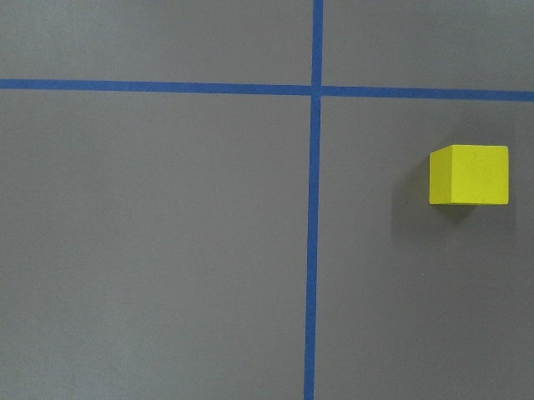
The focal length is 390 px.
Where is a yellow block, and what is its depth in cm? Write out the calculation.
Location: (470, 174)
Opposite edges: (469, 145), (469, 204)
Apparent span = 204 − 145 = 59 px
True span ≈ 5.1 cm
Depth = focal length × true span ÷ apparent span = 390 × 5.1 ÷ 59 = 33.7 cm
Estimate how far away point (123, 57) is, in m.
0.383
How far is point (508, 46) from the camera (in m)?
0.382
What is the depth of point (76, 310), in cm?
37.8
